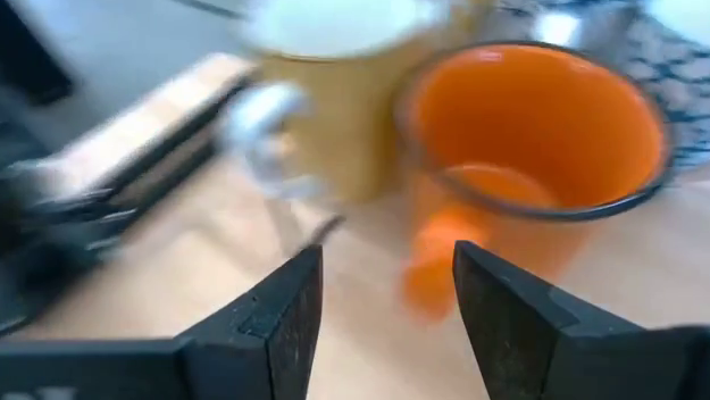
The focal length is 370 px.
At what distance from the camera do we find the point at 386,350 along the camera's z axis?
0.323 m

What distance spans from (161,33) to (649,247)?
260.3cm

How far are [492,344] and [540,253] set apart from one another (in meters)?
0.080

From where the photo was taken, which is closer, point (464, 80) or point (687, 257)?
point (464, 80)

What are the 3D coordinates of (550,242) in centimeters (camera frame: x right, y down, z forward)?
(7.7, 1.7, 14.3)

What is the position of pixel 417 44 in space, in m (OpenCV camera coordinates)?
(0.030, -0.074, 0.174)

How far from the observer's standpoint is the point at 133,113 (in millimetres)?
519

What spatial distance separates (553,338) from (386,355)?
28.2cm

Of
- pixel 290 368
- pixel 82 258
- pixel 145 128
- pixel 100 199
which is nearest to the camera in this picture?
pixel 290 368

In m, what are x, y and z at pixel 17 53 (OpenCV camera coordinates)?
(-1.521, -0.658, 1.631)

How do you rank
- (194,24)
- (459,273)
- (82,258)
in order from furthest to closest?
(194,24) → (82,258) → (459,273)

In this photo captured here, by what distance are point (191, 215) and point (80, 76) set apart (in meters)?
2.142

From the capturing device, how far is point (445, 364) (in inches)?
12.38

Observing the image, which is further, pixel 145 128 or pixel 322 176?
pixel 145 128

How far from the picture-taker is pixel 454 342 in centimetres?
32.4

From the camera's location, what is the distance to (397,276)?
36.5 centimetres

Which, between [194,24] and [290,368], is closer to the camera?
[290,368]

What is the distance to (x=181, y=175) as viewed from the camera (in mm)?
445

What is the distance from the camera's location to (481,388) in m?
0.302

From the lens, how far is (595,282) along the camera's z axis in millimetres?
347

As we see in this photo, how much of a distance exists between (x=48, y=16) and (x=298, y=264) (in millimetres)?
3276

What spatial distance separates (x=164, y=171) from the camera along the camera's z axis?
0.439m

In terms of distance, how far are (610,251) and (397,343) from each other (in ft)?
0.771
